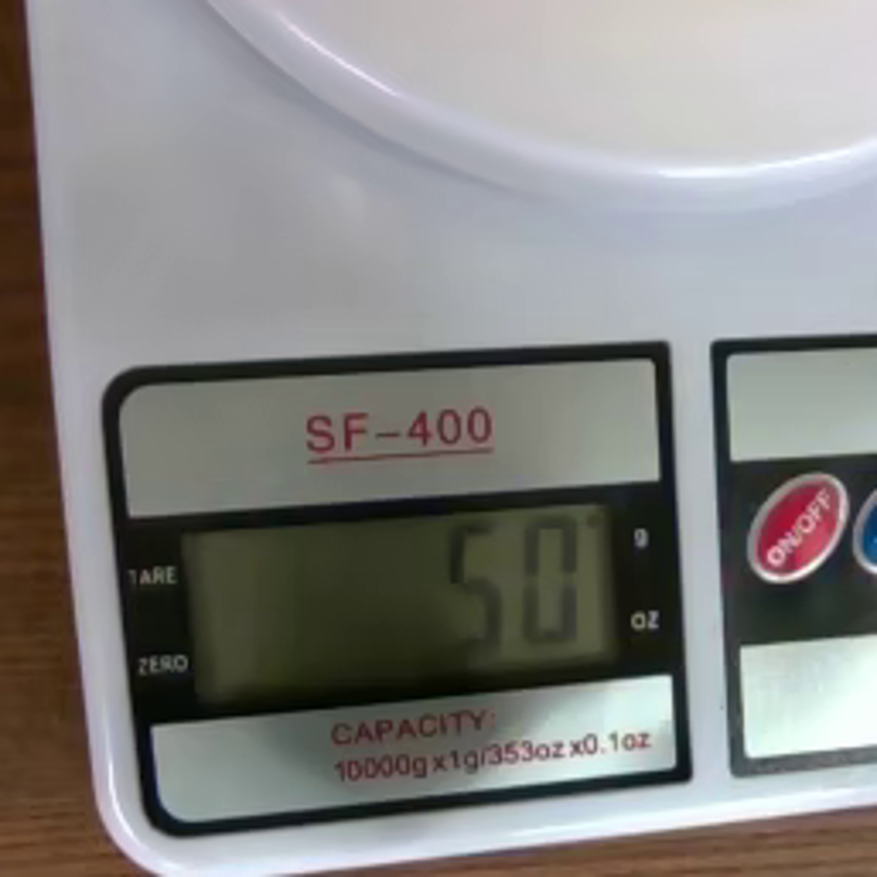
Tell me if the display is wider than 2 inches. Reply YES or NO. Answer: NO
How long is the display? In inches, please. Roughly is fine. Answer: 2 inches
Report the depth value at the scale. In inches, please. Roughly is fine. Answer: 5 inches
